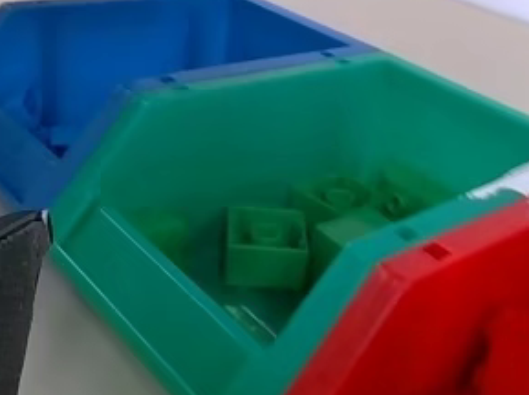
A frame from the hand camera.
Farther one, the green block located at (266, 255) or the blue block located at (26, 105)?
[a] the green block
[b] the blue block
[b] the blue block

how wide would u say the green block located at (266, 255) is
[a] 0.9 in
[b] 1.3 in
[b] 1.3 in

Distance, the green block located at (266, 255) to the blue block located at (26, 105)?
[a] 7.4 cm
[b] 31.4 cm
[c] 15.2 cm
[c] 15.2 cm

